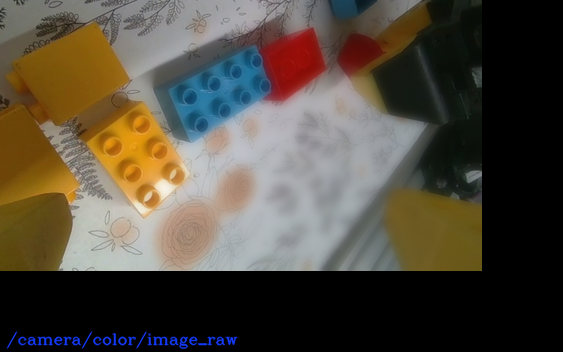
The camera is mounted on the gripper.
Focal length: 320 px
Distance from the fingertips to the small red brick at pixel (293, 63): 0.132 m.
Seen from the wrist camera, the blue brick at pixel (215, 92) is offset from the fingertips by 0.006 m to the left.
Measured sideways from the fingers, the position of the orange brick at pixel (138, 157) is 0.042 m to the left.
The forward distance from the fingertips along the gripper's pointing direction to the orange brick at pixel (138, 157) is 0.053 m.
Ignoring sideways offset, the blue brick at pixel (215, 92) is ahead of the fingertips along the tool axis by 0.088 m.
